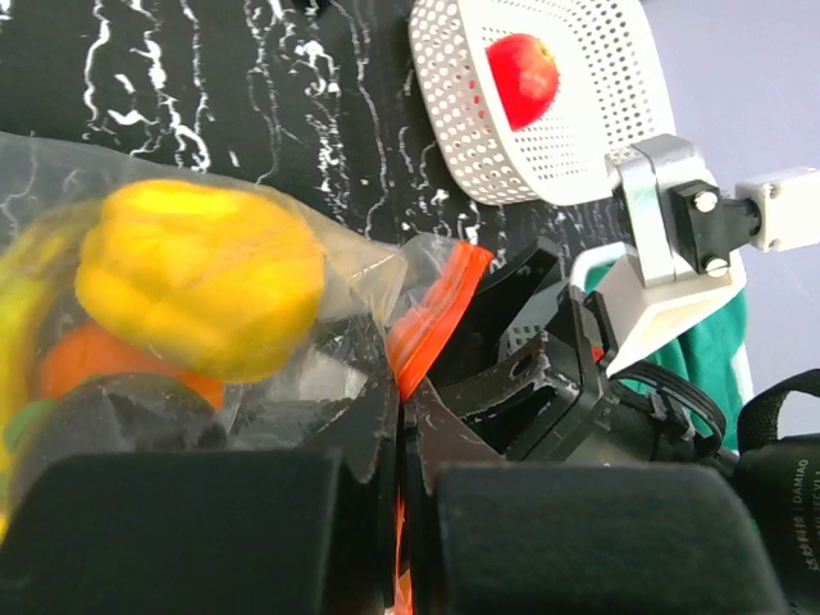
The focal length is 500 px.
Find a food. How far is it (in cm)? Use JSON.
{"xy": [522, 64], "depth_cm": 42.1}
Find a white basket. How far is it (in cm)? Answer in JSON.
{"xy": [610, 105], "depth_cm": 61.9}
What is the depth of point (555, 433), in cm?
13.8
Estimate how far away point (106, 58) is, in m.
0.274
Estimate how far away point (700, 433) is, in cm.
19.4
